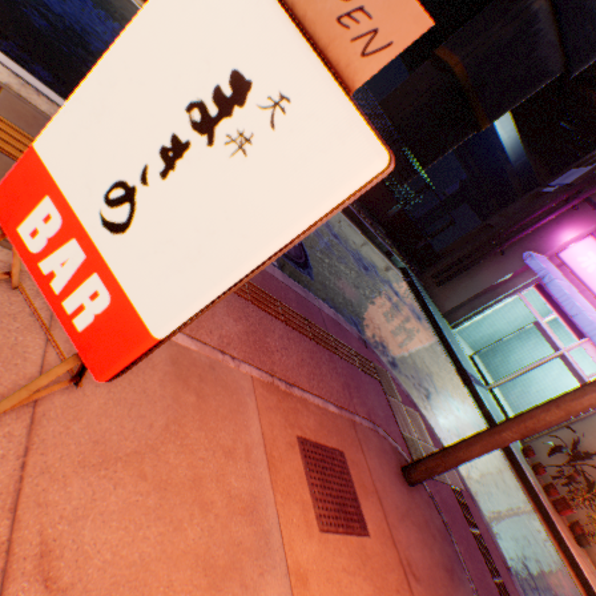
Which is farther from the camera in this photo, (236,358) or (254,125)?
(236,358)

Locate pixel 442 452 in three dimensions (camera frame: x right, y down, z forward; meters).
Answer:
(1.41, 1.53, 4.35)

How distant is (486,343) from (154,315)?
17850mm

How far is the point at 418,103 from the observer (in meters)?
14.7

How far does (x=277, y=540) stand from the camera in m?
2.46

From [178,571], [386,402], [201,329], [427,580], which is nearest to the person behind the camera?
[178,571]

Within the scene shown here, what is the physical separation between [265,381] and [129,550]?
1693mm

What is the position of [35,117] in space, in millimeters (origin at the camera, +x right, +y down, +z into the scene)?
(-1805, -1236, 2787)

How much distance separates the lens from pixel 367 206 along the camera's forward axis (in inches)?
611

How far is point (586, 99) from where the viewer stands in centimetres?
1908

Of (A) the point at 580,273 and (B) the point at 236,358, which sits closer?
(B) the point at 236,358

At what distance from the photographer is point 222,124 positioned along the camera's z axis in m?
1.15

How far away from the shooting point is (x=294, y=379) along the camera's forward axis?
372 cm

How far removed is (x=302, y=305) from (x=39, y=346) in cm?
326

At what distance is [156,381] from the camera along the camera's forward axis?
237 cm

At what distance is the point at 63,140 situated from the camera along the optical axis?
132 cm

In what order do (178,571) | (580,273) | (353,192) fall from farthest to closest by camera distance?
(580,273)
(178,571)
(353,192)

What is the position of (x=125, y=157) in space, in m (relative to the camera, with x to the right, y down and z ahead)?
(-0.53, -0.43, 1.26)

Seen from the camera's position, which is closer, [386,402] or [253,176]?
[253,176]

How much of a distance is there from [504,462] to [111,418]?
1085 cm

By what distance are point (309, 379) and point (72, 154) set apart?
9.90 feet

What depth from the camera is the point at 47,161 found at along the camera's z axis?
1351 millimetres

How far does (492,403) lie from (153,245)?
45.3 ft
